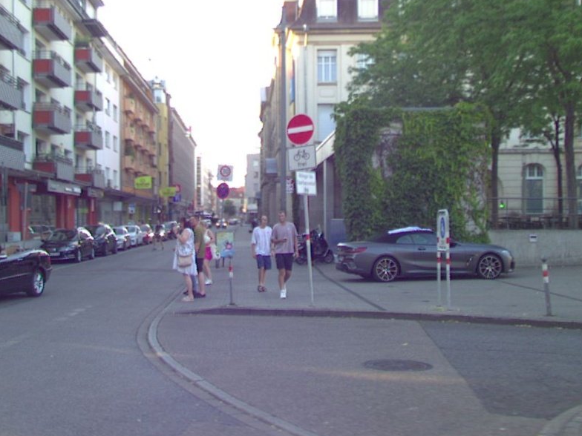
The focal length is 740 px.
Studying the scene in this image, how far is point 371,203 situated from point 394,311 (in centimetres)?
1025

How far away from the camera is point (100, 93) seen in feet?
199

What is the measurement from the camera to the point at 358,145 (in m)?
23.4

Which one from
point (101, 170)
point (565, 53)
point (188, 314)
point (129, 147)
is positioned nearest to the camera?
point (188, 314)

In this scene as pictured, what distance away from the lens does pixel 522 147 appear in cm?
6367

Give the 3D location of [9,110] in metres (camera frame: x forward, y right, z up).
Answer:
(33.33, -13.15, 4.86)

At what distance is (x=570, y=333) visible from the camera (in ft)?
37.6

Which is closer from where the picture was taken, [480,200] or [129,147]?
[480,200]

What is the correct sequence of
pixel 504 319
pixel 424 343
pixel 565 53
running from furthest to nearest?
pixel 565 53 → pixel 504 319 → pixel 424 343

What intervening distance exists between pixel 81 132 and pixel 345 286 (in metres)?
38.1

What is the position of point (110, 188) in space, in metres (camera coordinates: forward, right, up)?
(61.28, -15.26, 2.42)

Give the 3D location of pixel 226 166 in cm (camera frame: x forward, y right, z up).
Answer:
(2620, -231, 178)

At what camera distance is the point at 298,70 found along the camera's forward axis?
2459 inches

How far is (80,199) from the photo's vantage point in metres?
52.0

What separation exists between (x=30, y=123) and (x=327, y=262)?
68.6ft

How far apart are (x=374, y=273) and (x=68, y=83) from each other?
97.8 ft

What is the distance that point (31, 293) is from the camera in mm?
15838

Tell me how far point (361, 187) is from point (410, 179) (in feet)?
4.96

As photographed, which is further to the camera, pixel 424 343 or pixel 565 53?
pixel 565 53

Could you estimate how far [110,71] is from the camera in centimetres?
6504

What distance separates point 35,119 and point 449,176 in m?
25.3

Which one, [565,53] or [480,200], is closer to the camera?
[480,200]

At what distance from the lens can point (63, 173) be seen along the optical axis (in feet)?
136
